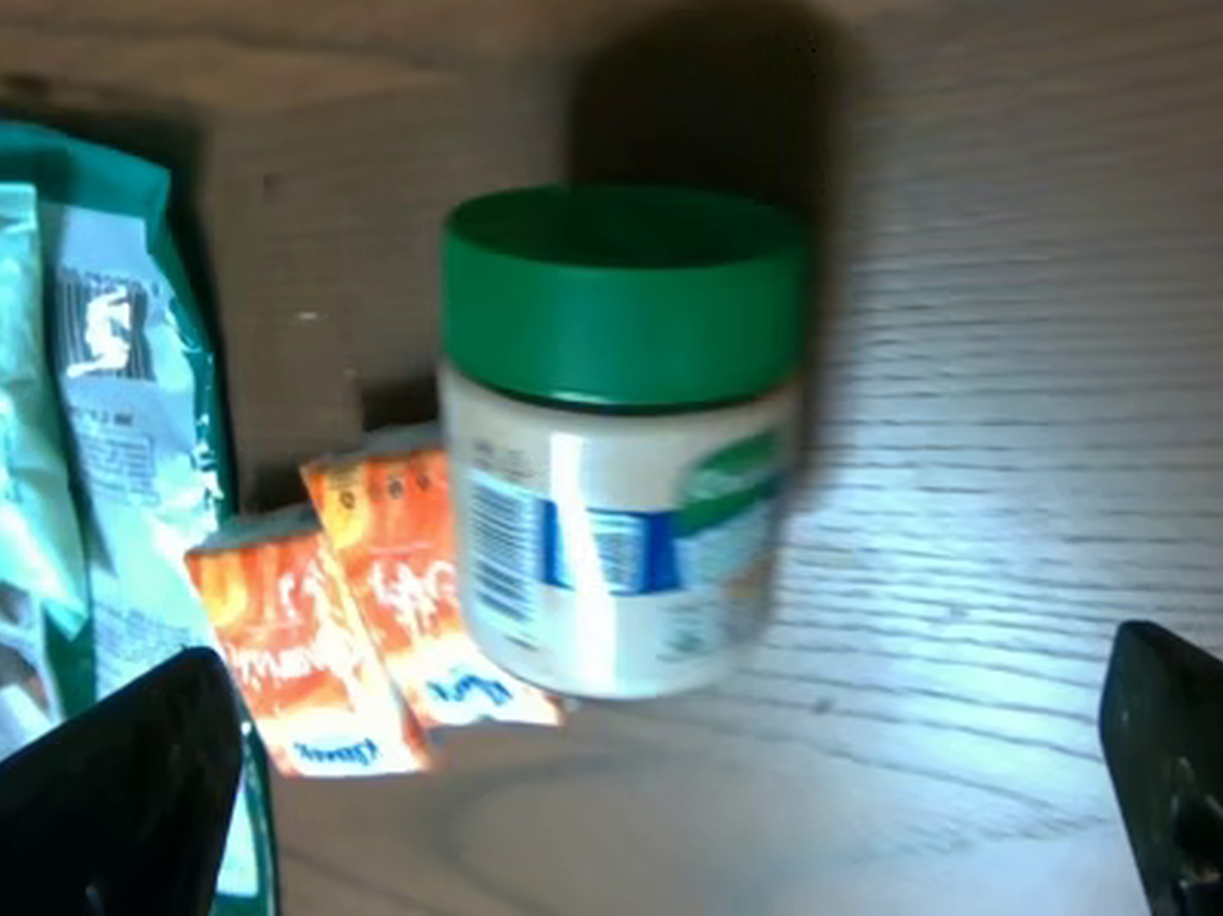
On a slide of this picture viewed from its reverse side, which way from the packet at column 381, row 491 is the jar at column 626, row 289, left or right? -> Left.
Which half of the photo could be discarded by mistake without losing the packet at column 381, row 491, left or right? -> Right.
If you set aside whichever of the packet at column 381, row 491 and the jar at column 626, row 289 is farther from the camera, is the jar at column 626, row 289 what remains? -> Yes.
